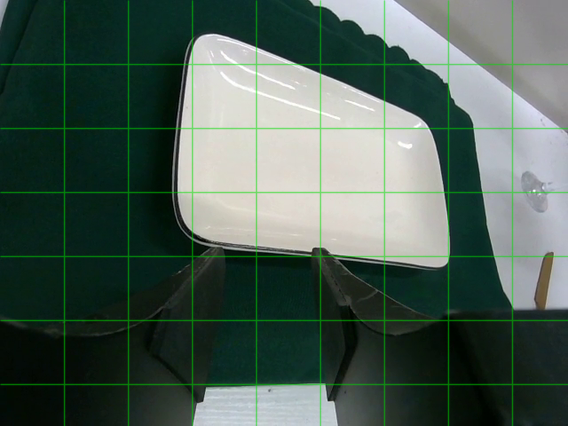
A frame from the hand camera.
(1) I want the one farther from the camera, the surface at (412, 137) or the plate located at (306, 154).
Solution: surface at (412, 137)
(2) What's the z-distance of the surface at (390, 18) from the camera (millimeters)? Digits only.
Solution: 449
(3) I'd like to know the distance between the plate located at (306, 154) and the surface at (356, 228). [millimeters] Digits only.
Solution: 72
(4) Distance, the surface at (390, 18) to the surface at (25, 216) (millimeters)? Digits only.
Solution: 463
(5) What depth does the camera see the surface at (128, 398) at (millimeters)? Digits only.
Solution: 63
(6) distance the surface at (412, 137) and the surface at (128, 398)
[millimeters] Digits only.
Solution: 337
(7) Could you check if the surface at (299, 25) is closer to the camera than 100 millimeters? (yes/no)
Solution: no
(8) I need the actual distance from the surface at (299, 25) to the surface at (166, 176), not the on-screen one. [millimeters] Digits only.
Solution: 212
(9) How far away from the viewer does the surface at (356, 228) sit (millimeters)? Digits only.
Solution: 282
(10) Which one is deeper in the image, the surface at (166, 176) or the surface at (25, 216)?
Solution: surface at (166, 176)
